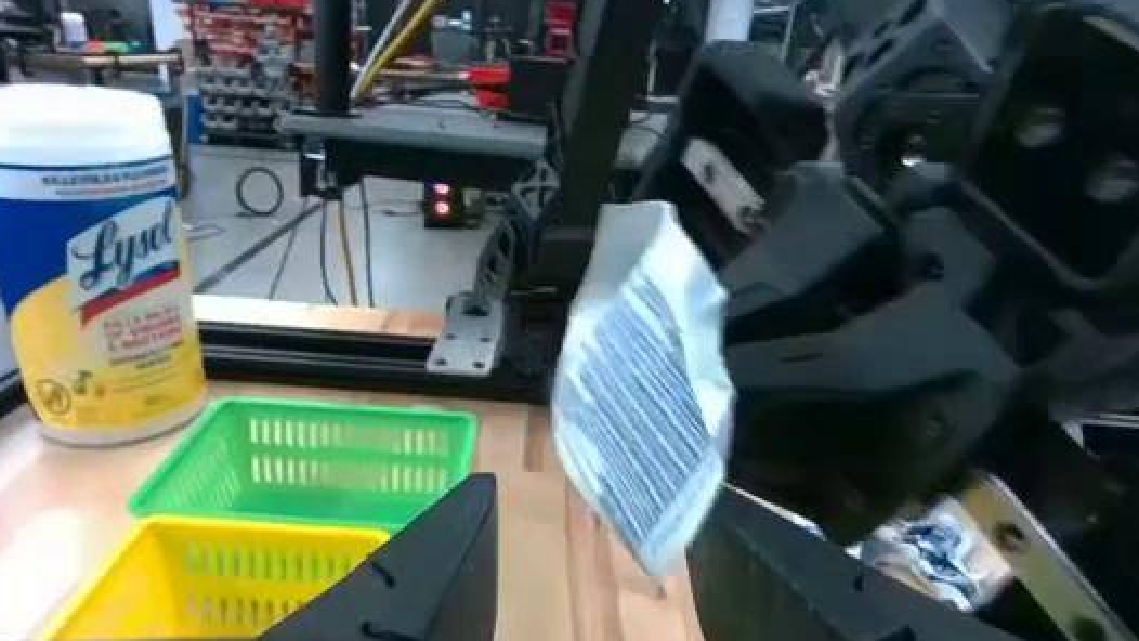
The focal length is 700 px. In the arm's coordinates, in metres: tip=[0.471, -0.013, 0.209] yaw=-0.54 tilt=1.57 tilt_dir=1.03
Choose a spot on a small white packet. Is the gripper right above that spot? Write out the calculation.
Small white packet: pixel (642, 386)
Where the gripper would land: (599, 505)
Offset right in the image ≈ 0.003 m
Offset up in the image ≈ -0.004 m
Image right, in the arm's axes = (cos(yaw), sin(yaw)) = (cos(-0.54), sin(-0.54)) = (0.858, -0.514)
Image up, in the arm's axes = (-sin(yaw), cos(yaw)) = (0.514, 0.858)
Move = offset right × image right + offset up × image up = 0.003 × (0.858, -0.514) + (-0.004) × (0.514, 0.858) = (0.001, -0.005) m
New position = tip + move = (0.471, -0.013) + (0.001, -0.005) = (0.472, -0.018) m
Length of the move = √(0.001² + (-0.005)²) = 0.005 m
Lined up (within 0.02 m)? 0.005 < 0.02, so yes
